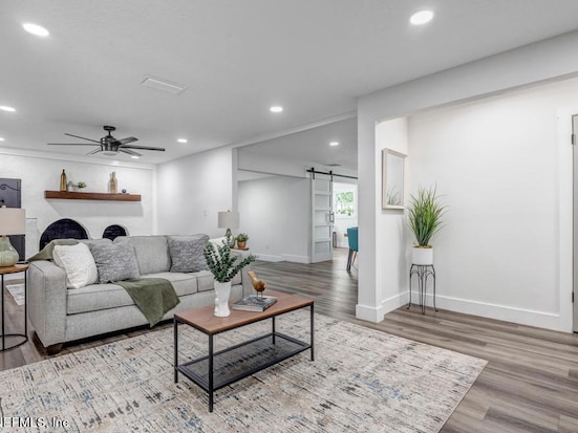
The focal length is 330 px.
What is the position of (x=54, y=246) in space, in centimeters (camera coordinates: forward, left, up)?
(320, 230, -30)

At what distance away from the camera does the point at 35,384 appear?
2236 mm

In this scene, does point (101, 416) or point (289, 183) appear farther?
point (289, 183)

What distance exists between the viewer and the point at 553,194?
334 centimetres

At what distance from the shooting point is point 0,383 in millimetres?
2242

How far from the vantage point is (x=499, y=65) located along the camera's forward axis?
282cm

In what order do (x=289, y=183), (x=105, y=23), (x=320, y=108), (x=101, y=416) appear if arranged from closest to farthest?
(x=101, y=416) → (x=105, y=23) → (x=320, y=108) → (x=289, y=183)

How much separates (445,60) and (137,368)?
11.7 ft

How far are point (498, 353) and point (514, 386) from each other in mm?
560

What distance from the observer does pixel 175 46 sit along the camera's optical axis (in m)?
2.65

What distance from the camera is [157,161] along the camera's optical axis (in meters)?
7.86

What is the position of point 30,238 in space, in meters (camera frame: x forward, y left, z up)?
(6.25, 4.95, -0.42)

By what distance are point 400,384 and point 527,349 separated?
138 cm

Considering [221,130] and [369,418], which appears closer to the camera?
[369,418]

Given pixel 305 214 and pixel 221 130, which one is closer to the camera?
pixel 221 130

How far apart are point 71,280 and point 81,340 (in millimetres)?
585

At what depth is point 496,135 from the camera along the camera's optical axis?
3.71 metres

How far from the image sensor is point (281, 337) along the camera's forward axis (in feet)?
9.19

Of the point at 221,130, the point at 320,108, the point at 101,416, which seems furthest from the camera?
the point at 221,130

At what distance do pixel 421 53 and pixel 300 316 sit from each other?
112 inches

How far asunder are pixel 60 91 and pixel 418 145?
14.0 feet

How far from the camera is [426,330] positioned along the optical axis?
331 centimetres

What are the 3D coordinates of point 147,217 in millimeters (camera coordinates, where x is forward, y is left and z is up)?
(8097, 3498, -27)
